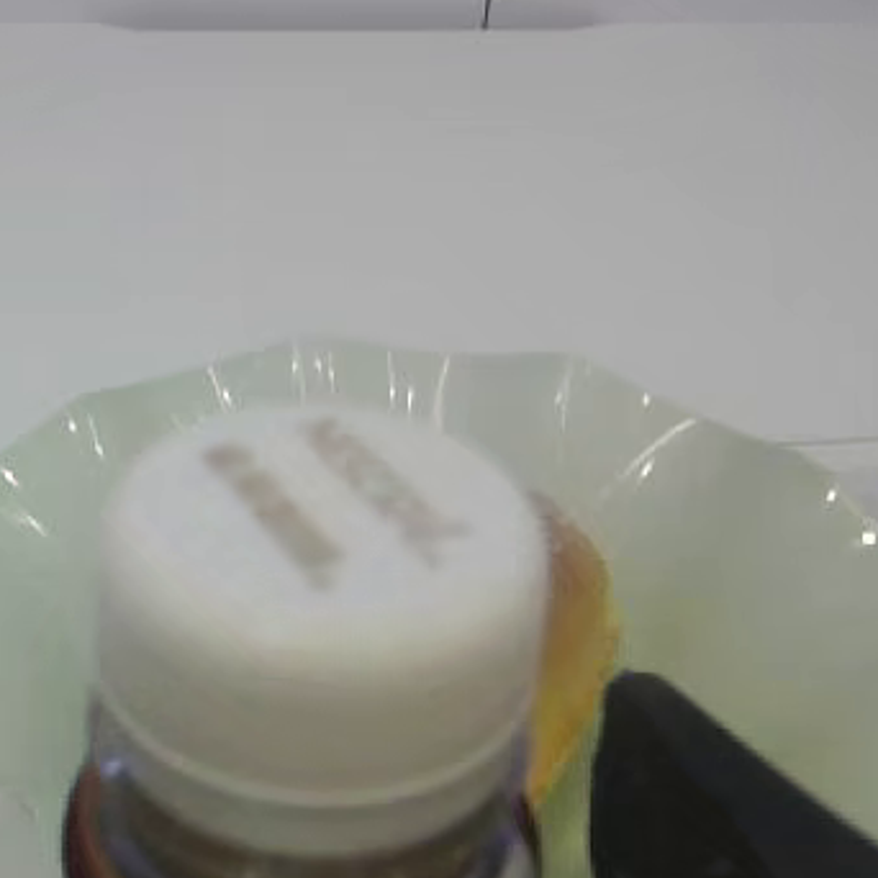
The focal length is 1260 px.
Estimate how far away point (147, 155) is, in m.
0.667
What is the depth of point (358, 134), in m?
0.709
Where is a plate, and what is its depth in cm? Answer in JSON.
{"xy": [768, 596], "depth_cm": 29.5}
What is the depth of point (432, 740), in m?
0.082
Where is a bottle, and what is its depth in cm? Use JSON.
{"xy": [301, 840], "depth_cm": 8.3}
